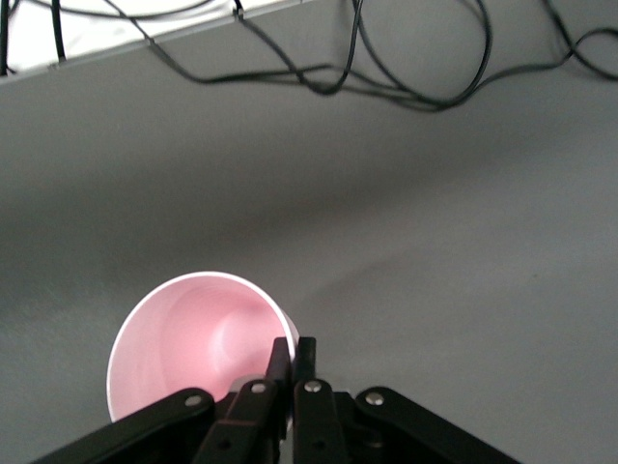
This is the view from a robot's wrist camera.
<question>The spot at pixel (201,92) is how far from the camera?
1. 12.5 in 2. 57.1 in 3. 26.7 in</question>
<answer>1</answer>
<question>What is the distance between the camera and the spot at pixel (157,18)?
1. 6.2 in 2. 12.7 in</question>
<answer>2</answer>
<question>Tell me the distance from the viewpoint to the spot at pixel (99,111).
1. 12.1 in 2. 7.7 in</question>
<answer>1</answer>
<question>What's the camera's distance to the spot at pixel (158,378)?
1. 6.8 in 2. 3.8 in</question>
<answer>1</answer>
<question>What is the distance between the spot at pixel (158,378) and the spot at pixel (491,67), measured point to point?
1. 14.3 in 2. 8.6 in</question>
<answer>1</answer>
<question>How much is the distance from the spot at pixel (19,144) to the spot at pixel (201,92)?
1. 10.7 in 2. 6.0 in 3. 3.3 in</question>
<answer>2</answer>
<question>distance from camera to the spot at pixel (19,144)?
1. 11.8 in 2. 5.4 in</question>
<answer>1</answer>
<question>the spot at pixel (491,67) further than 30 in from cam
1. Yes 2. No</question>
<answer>2</answer>
